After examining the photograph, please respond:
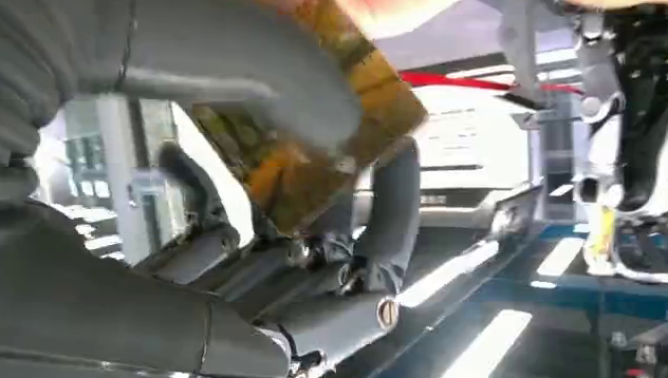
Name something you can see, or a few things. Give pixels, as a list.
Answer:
- yellowish card [349, 147]

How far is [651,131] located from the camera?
1463 mm

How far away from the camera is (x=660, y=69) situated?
149.3cm

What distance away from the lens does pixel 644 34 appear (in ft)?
4.848

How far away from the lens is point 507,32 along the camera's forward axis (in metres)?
3.122

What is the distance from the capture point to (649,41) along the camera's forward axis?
1475 mm

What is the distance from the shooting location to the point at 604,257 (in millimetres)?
1625

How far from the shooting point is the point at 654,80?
1.477 metres

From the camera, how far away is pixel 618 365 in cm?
167.0
